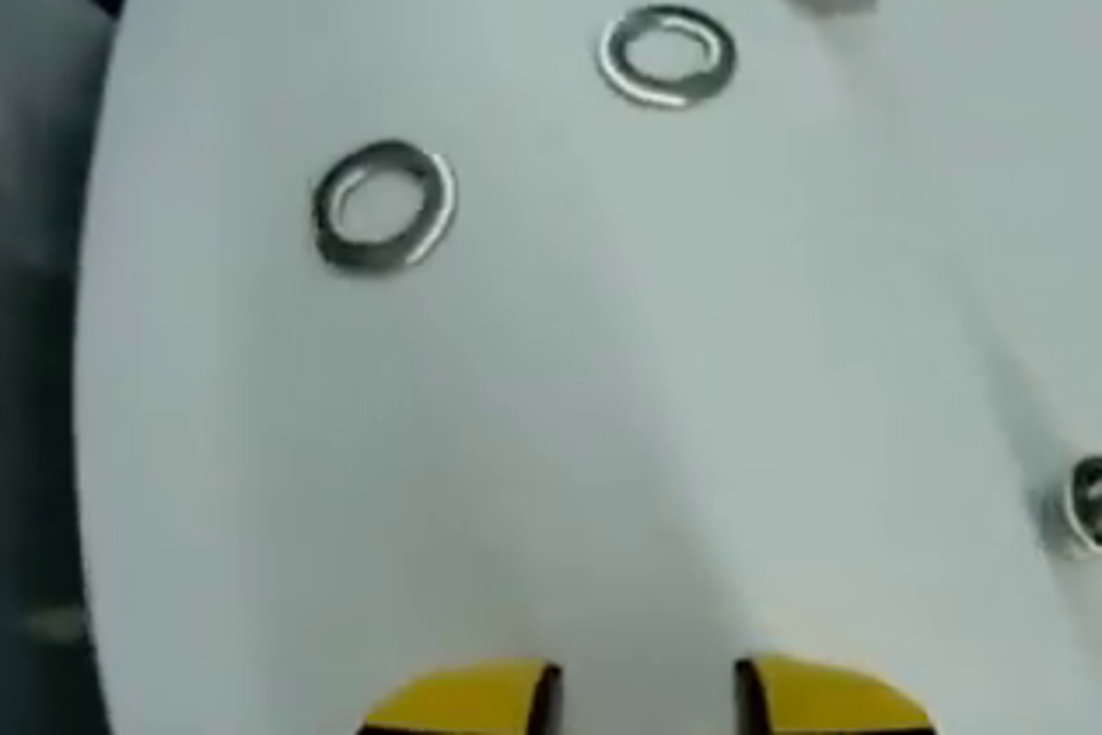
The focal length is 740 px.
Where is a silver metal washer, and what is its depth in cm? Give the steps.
Position in the image: (648, 22)
Endpoints: (599, 56), (736, 56)
Size in pixels = 736 − 599 = 137 px
Real size ≈ 3.6 cm
Depth = focal length × real size / size in pixels = 740 × 3.6 / 137 = 19.4 cm
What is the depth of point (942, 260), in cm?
15.8
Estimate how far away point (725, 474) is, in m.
0.141
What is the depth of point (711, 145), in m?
0.172
